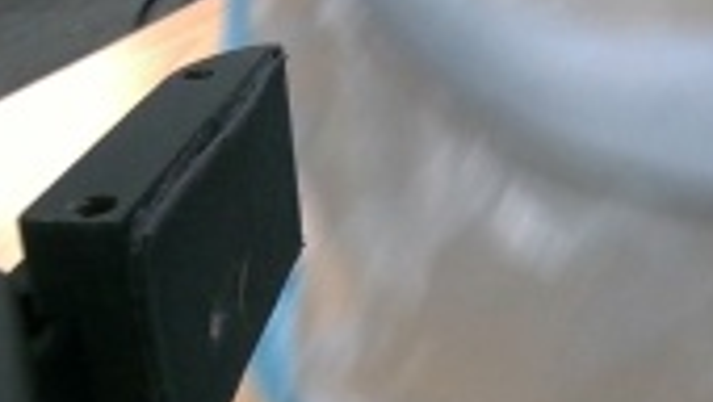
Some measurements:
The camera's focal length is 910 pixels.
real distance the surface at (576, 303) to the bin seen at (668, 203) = 2.7 cm
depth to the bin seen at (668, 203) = 13.0 cm
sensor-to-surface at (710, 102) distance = 12.7 cm
